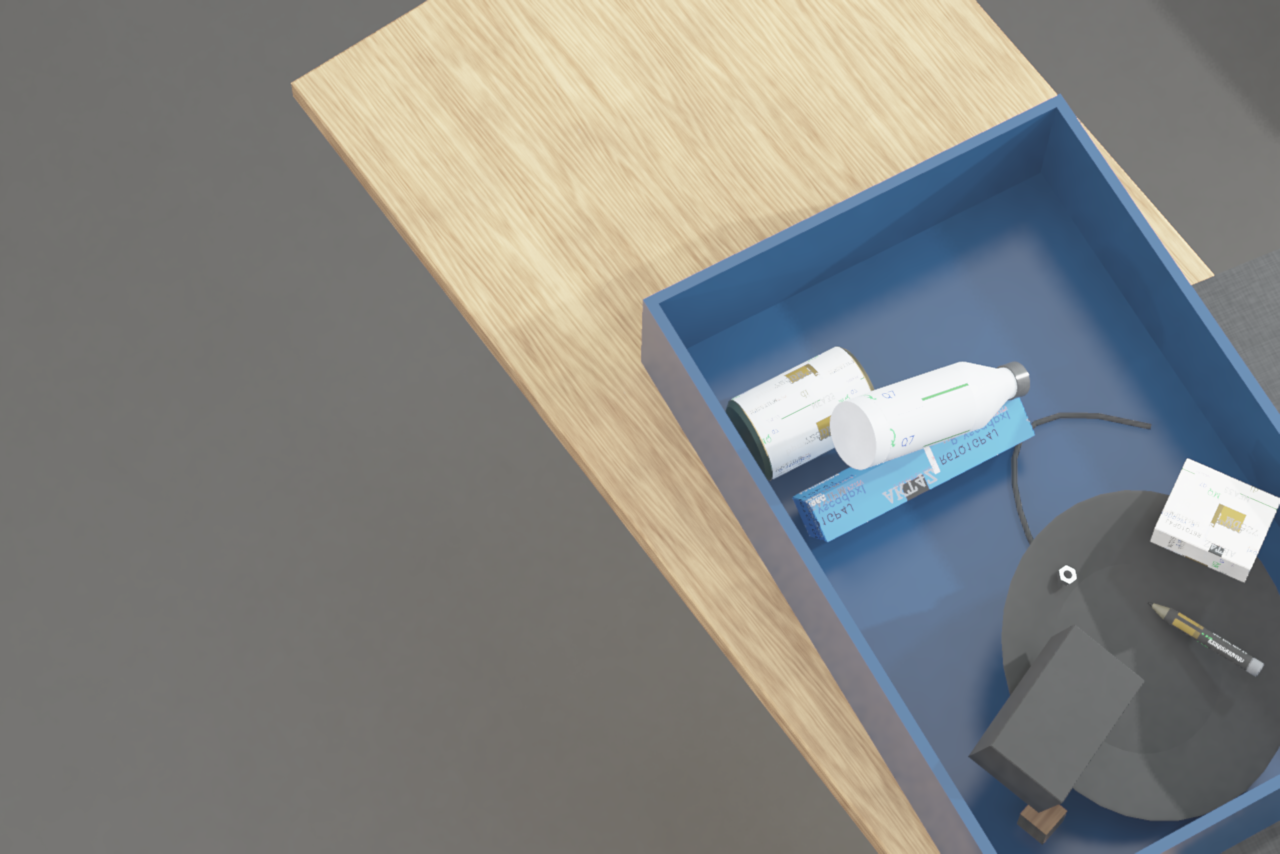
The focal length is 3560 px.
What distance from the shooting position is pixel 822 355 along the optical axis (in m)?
2.947

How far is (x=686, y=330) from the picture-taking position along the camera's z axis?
9.771 feet

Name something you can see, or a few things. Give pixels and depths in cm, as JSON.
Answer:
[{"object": "bottle", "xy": [922, 411], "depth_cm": 283.6}, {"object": "plate", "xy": [1188, 687], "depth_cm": 287.9}]

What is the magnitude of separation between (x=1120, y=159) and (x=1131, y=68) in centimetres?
12.0

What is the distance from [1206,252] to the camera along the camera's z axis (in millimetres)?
3983

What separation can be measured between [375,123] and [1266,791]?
96.8 cm

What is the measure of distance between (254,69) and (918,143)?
1.189 m

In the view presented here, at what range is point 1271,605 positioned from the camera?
290.3cm

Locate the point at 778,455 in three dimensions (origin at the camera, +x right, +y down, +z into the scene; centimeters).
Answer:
(11.3, 2.3, 291.1)

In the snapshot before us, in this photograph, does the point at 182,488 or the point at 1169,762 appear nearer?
the point at 1169,762

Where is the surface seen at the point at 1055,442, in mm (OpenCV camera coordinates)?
(348, 13, 2982)

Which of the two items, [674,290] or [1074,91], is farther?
[1074,91]

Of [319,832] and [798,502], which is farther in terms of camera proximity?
[319,832]

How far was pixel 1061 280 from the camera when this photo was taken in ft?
9.985

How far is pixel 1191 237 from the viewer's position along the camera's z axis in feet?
13.091

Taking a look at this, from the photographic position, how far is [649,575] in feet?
12.522

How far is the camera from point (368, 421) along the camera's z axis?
388.6cm

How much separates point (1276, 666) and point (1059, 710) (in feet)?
0.806
